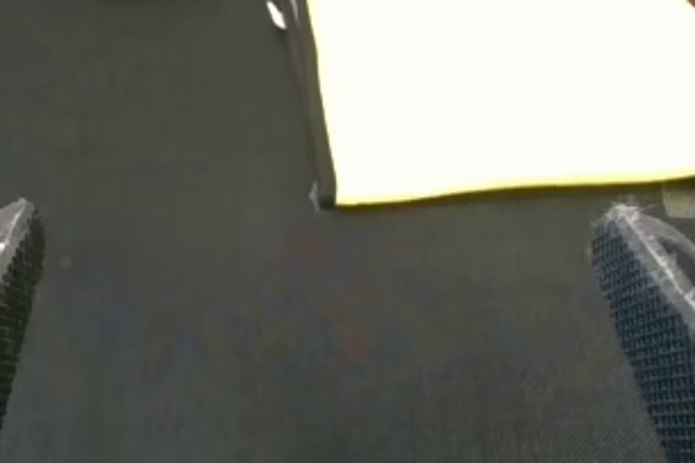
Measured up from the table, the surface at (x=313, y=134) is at 0.0 inches.
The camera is 11.8 inches above the table.
